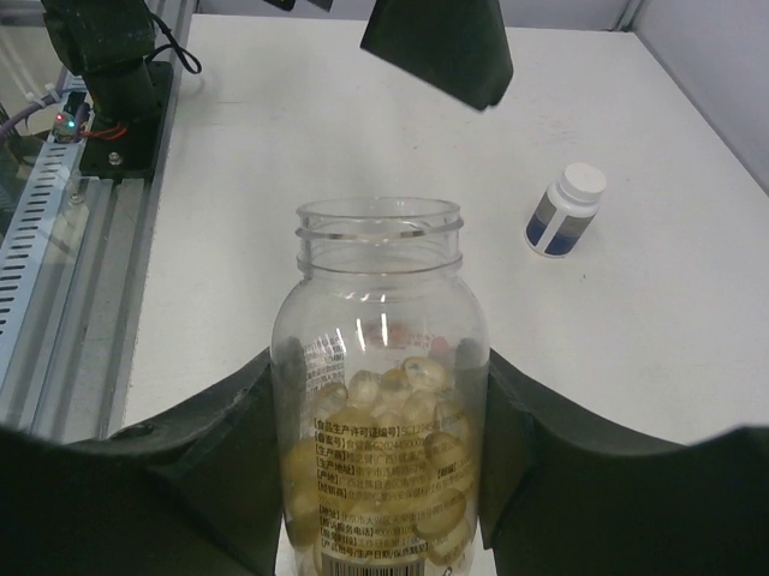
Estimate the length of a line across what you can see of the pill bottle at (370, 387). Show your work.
True span: about 4.7 cm
Endpoints: (273, 387), (486, 387)
Apparent span = 486 - 273 = 213 px
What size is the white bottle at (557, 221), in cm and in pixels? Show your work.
True span: about 9.4 cm
Endpoints: (537, 252), (594, 167)
Apparent span = sqrt((594 - 537)^2 + (252 - 167)^2) = 102 px
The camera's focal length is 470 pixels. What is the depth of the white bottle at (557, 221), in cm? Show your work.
Distance = focal length * true span / apparent span = 470 * 9.4 / 102 = 43.3 cm
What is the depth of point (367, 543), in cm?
9.4
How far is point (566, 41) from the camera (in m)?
0.740
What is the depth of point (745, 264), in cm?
49.8
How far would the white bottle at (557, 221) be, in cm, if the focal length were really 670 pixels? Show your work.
Distance = focal length * true span / apparent span = 670 * 9.4 / 102 = 61.7 cm
